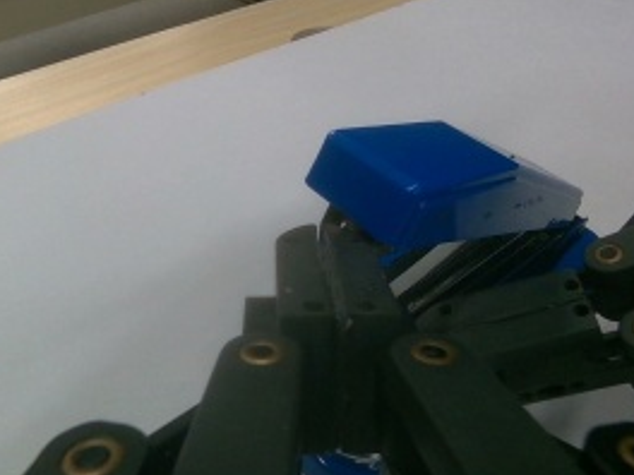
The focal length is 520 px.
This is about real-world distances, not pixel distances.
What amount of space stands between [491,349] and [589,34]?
1.030ft

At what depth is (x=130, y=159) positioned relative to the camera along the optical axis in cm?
22.0

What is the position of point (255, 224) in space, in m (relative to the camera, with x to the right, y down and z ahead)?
(-0.024, -0.005, 0.198)

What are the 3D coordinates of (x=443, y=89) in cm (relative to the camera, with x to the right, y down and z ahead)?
(6.6, -7.8, 28.2)

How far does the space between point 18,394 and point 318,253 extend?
111mm

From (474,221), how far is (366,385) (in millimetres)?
54

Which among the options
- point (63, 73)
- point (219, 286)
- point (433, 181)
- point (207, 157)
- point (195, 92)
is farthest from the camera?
point (63, 73)

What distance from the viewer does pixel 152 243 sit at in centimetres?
18.6

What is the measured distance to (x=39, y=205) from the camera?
0.639 ft

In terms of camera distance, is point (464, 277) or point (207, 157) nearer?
point (464, 277)

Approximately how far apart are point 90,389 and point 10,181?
108 mm

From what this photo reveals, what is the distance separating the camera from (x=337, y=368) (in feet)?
0.21

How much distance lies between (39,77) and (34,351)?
21.9cm

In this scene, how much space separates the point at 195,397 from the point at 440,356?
106 millimetres

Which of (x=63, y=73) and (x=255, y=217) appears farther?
(x=63, y=73)

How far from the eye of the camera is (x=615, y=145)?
258mm

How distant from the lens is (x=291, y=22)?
38.3cm

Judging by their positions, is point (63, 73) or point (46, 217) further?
point (63, 73)

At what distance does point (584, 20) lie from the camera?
362 millimetres

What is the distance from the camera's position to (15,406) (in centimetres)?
13.8

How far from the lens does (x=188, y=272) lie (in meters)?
0.18

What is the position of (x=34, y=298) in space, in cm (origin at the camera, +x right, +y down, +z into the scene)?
(-9.3, 2.0, 16.4)

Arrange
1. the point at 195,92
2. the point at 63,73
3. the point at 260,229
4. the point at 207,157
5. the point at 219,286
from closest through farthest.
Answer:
the point at 219,286, the point at 260,229, the point at 207,157, the point at 195,92, the point at 63,73
